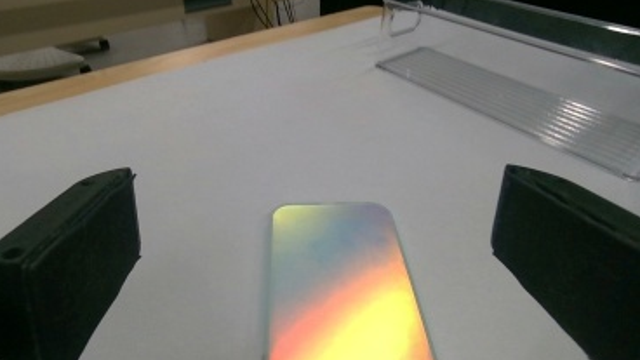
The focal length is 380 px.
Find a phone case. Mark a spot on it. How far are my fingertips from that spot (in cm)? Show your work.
Where the fingertips would meet: pixel (307, 183), depth: about 11.4 cm
Phone case: pixel (346, 289), depth: about 19.6 cm
Ahead = object depth - fingertip depth = 19.6 - 11.4 = 8.2 cm
Right of the fingertips: about 2.8 cm
Down from the fingertips: about 6.1 cm
Distance = sqrt(ahead^2 + right^2 + down^2) = sqrt(8.2^2 + 2.8^2 + 6.1^2) = 10.6 cm
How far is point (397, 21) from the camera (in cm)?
38.1
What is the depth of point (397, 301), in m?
0.190
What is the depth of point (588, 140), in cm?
30.5
